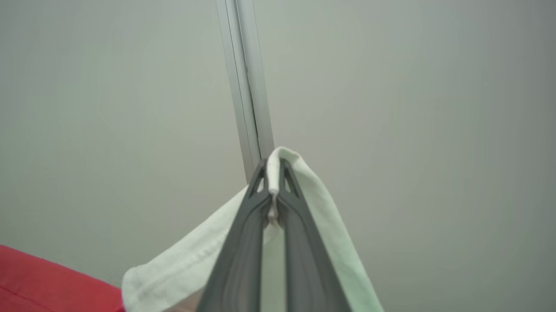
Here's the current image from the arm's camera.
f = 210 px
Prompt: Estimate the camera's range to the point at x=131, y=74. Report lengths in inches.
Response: Approximately 17.9 inches.

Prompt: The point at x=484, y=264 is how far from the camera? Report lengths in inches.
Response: Approximately 15.2 inches.

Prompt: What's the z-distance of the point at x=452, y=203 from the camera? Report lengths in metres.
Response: Approximately 0.382 metres.

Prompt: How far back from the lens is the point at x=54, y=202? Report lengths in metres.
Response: Approximately 0.535 metres.

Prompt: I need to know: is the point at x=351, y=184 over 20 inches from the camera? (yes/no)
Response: No.

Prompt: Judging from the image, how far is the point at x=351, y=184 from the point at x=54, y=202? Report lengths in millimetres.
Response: Approximately 747 millimetres.

